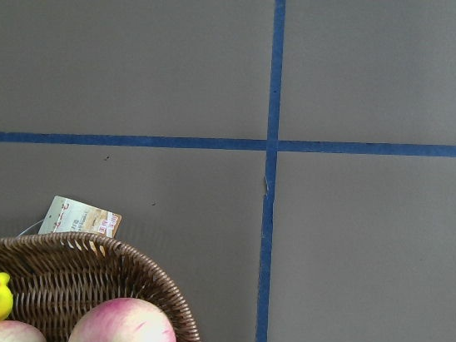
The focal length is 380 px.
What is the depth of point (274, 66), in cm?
35.6
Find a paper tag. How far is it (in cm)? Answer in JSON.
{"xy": [68, 215], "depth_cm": 36.1}
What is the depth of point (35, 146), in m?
0.38
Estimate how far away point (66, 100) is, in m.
0.38
